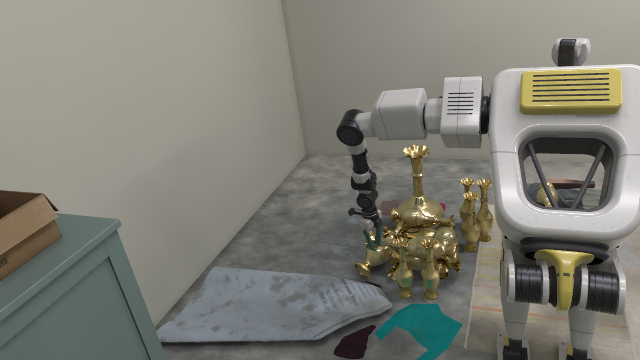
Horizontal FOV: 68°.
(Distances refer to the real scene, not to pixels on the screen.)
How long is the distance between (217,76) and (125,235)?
3.150 ft

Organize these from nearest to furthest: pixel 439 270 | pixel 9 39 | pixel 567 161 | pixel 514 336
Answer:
pixel 9 39 < pixel 514 336 < pixel 439 270 < pixel 567 161

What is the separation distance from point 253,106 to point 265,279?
3.512 ft

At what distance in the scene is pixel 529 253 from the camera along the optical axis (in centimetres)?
134.4

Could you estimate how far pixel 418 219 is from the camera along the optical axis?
2237 millimetres

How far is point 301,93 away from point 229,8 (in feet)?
3.04

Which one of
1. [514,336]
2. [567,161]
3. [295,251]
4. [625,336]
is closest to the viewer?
[514,336]

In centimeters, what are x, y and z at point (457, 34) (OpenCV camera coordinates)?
(80.4, -85.1, 279.0)

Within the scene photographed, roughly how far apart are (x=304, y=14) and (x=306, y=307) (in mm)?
1893

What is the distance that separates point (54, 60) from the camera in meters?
1.57

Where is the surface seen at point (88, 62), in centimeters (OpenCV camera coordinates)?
(-82.4, -41.8, 169.8)

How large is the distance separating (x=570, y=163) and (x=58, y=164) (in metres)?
2.72

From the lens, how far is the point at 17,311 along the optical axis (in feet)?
3.46

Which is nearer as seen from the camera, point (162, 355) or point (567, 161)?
point (162, 355)

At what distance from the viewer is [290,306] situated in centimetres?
207.8

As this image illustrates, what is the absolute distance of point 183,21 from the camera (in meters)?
2.17

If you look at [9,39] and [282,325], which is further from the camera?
[282,325]

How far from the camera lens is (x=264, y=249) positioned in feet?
8.23

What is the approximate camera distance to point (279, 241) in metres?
2.56

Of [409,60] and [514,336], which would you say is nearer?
[514,336]

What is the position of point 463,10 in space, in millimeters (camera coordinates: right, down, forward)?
(818, -966, 2719)

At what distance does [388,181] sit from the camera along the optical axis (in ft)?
9.84

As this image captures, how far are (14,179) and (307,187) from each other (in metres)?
1.82
